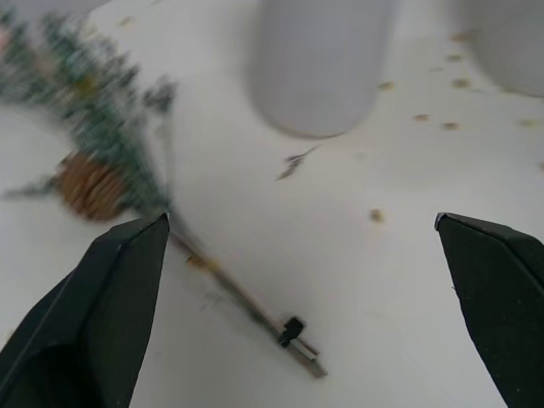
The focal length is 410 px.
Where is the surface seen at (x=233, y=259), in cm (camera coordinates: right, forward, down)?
(-2.0, 21.9, 3.0)

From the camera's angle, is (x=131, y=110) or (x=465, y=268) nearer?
(x=465, y=268)

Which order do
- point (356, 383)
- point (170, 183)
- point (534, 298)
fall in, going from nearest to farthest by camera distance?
point (534, 298), point (356, 383), point (170, 183)

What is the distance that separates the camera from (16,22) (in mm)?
287

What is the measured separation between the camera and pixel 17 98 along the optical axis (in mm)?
261

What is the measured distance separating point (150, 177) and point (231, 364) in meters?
0.115

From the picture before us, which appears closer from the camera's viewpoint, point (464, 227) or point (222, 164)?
point (464, 227)

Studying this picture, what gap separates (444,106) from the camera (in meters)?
0.275

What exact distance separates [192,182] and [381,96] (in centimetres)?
14.0

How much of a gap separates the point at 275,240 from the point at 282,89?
89 mm

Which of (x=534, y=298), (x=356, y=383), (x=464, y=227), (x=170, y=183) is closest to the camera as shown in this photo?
(x=534, y=298)

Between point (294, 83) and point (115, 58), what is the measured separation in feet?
0.460

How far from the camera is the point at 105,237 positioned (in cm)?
7.8

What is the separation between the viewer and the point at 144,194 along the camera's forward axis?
0.759ft

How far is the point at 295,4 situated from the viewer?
0.634 feet

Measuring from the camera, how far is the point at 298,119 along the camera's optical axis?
0.246 m

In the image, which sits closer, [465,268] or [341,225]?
[465,268]

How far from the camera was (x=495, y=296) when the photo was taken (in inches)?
3.18

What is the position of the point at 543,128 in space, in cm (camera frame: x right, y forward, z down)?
(17.6, 26.6, -4.9)

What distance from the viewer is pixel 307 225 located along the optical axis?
0.230 meters

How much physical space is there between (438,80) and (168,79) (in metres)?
0.189

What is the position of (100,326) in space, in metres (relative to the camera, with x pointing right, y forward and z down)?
(-0.027, 0.064, 0.019)

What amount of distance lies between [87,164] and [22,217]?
4.7 centimetres
